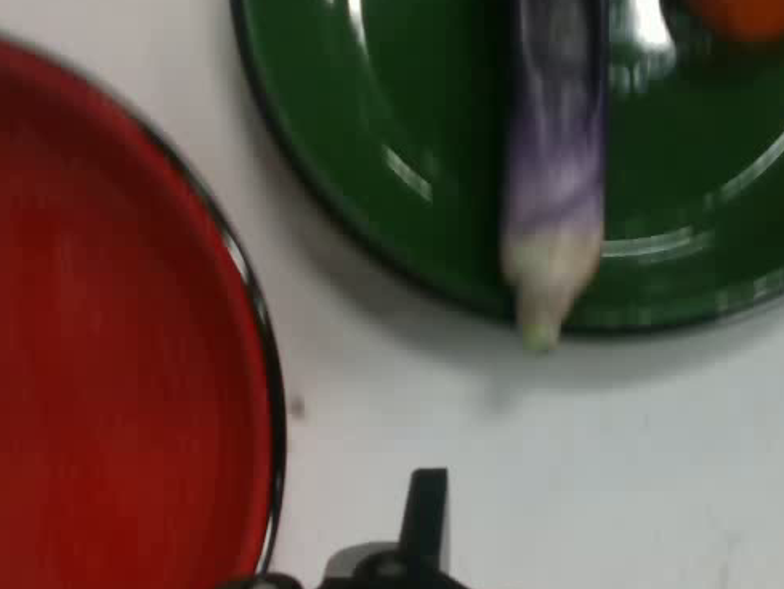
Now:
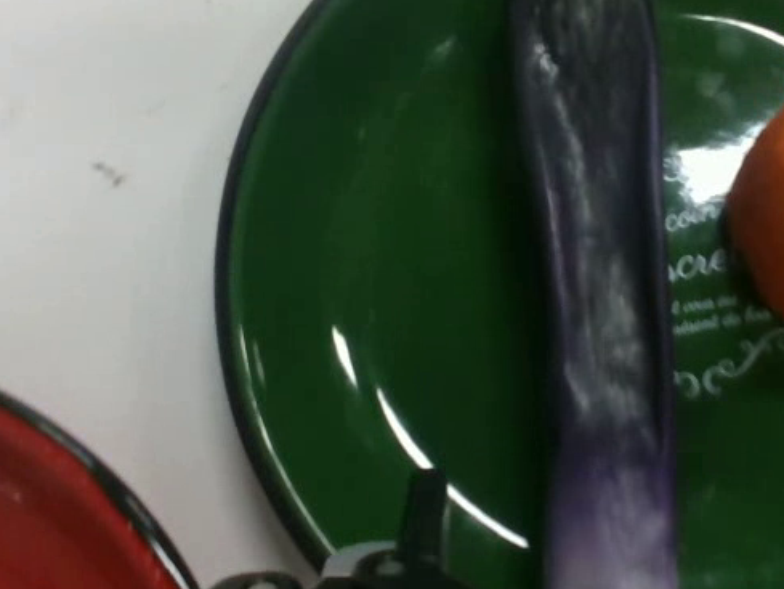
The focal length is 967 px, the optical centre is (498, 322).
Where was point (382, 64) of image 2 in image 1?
out of view
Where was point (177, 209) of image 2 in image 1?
out of view
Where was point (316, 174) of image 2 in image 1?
out of view
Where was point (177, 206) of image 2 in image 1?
out of view
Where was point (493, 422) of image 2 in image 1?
[459, 101]
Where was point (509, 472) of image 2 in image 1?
[471, 141]
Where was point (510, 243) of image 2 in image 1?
out of view
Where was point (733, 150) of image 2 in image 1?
out of view
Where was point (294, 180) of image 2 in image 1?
out of view
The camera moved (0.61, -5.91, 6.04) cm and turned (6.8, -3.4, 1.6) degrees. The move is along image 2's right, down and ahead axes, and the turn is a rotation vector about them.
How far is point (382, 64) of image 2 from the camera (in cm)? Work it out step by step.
Same point in image 1: out of view, so can't triangulate
Depth by eye ≈ 25.9 cm
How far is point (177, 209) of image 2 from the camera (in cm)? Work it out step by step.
Same point in image 1: out of view, so can't triangulate
Depth by eye ≈ 27.5 cm
